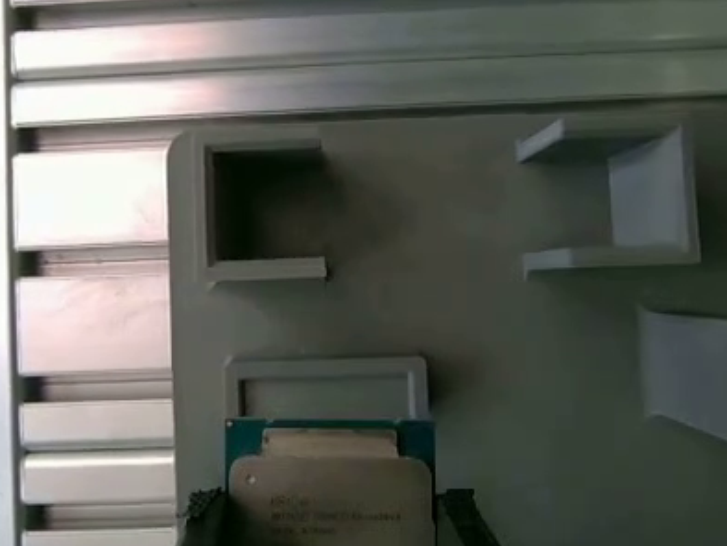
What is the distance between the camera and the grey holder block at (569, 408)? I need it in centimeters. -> Approximately 22.9 centimeters
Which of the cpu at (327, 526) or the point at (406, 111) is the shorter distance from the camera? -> The cpu at (327, 526)
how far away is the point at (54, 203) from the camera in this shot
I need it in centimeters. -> Approximately 22.4 centimeters
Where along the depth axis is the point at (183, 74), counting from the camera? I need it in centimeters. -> Approximately 22.7 centimeters
